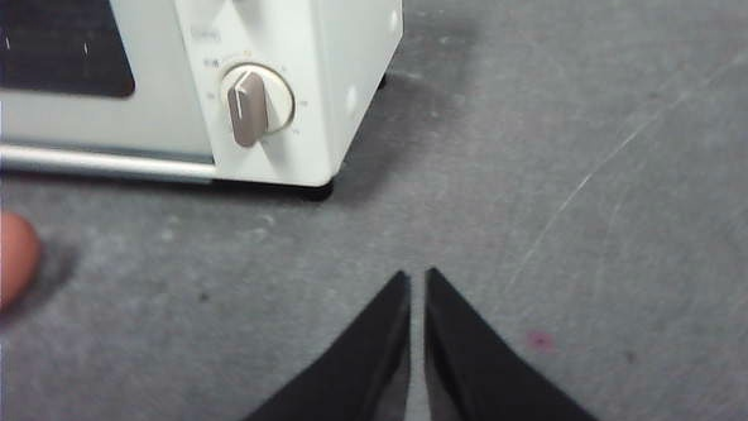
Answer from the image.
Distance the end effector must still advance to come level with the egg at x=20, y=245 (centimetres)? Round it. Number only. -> 13
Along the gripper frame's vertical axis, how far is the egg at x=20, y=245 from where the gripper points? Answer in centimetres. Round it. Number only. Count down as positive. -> 7
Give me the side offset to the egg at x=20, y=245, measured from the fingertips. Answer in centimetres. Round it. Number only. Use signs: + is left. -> 18
